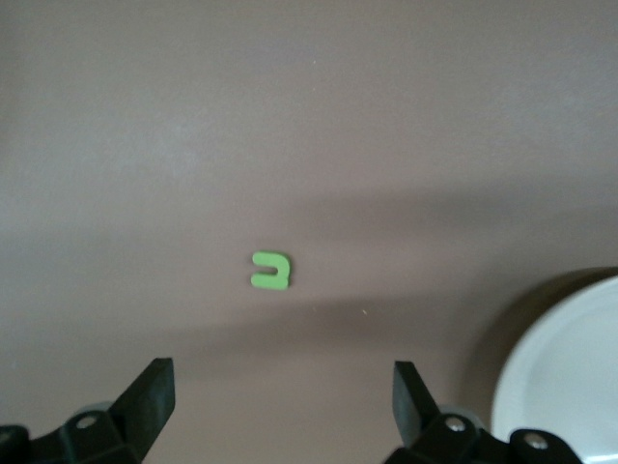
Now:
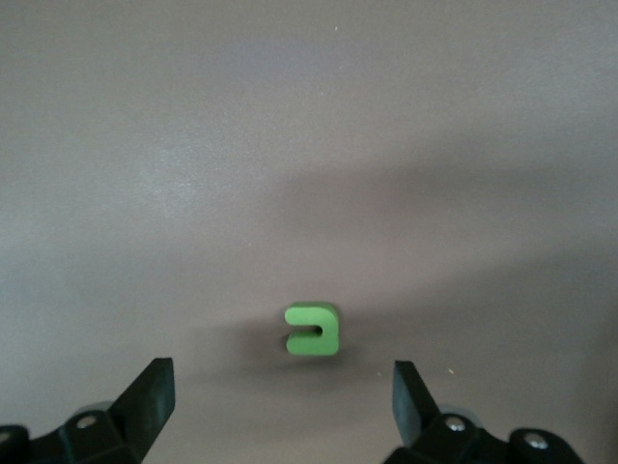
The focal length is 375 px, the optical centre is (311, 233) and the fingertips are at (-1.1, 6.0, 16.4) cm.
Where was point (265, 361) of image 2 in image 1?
[233, 290]
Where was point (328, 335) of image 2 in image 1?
[281, 275]
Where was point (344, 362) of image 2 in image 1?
[290, 297]
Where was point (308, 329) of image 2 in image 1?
[268, 270]
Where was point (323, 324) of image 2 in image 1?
[279, 267]
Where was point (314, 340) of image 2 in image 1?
[271, 278]
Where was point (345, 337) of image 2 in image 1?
[293, 278]
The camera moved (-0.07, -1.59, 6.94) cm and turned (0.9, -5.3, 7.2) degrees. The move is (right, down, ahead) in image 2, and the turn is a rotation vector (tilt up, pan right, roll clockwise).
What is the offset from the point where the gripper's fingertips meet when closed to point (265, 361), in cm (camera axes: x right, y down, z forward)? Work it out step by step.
In image 1: (233, 290)
Lens distortion: small
With the camera's turn undone = (233, 290) rotated by (-0.9, 5.3, -7.2) degrees = (276, 302)
Shift in y = 302 - 361 = -59 px
Pixels from centre = 302 - 233 = 69 px
Depth = (focal length × move down - pixels from centre × move ahead) / shift = (375 × (-1.59) - 69 × 6.94) / (-59) = (-596.25 - 478.86) / (-59) = -1075.11 / (-59) = 18.2 cm
Right of the camera = (x - centre x) × depth / focal length = (265 - 311) × 18.2 / 375 = -2.2 cm
Down from the camera = (y - centre y) × depth / focal length = (361 - 233) × 18.2 / 375 = 6.2 cm
Offset = (right, down, depth) - fingertips = (-2.2, 6.2, 18.2) - (-1.1, 6.0, 16.4) = (-1.1, 0.2, 1.8) cm
Between the fingers? no
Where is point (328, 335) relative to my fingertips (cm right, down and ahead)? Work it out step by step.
In image 1: (281, 275)
Lens distortion: small
With the camera's turn undone = (281, 275) rotated by (-0.9, 5.3, -7.2) degrees = (322, 282)
Shift in y = 282 - 335 = -53 px
Pixels from centre = 282 - 233 = 49 px
Depth = (focal length × move down - pixels from centre × move ahead) / shift = (375 × (-1.59) - 49 × 6.94) / (-53) = (-596.25 - 340.06) / (-53) = -936.31 / (-53) = 17.7 cm
Right of the camera = (x - centre x) × depth / focal length = (328 - 311) × 17.7 / 375 = 0.8 cm
Down from the camera = (y - centre y) × depth / focal length = (335 - 233) × 17.7 / 375 = 4.8 cm
Offset = (right, down, depth) - fingertips = (0.8, 4.8, 17.7) - (-1.1, 6.0, 16.4) = (1.9, -1.2, 1.3) cm
Between the fingers? maybe
